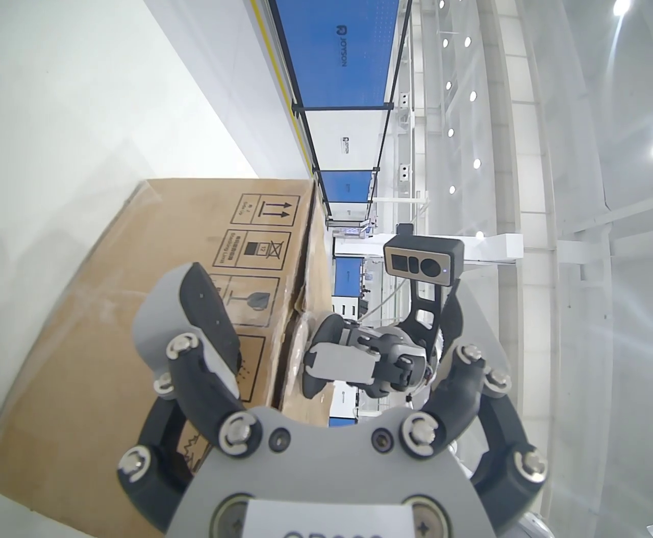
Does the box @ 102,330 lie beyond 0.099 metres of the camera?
yes
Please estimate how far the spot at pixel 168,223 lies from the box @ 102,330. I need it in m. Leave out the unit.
0.08
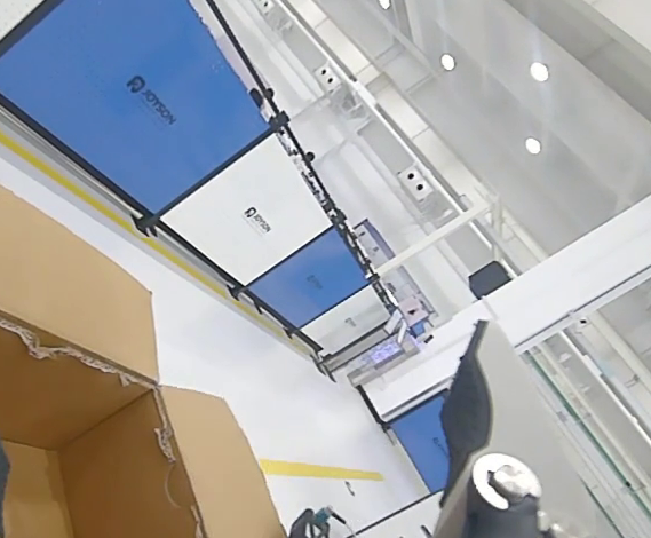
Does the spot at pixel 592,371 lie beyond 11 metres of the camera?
no
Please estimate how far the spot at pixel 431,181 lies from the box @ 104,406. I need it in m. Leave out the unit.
6.27
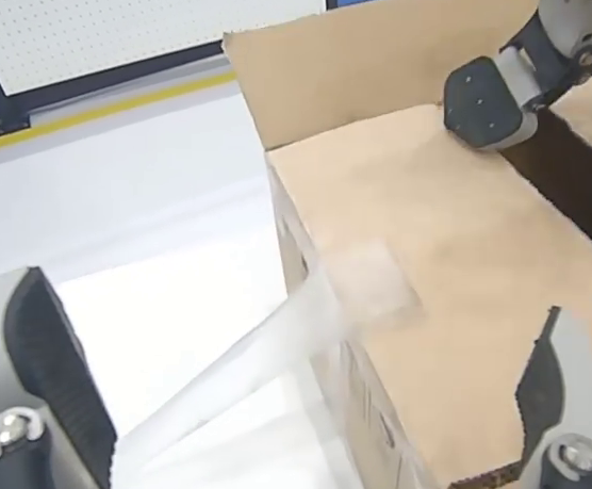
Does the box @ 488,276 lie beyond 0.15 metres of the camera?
yes
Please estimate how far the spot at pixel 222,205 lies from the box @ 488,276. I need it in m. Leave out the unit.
1.47
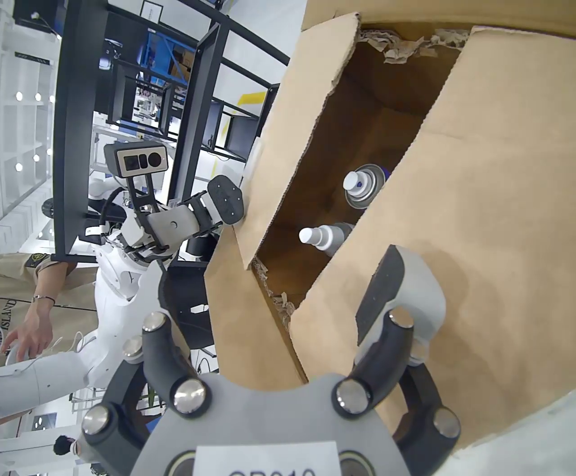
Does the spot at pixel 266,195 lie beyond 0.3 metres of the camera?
no
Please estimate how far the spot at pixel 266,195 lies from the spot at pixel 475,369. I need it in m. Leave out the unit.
0.21
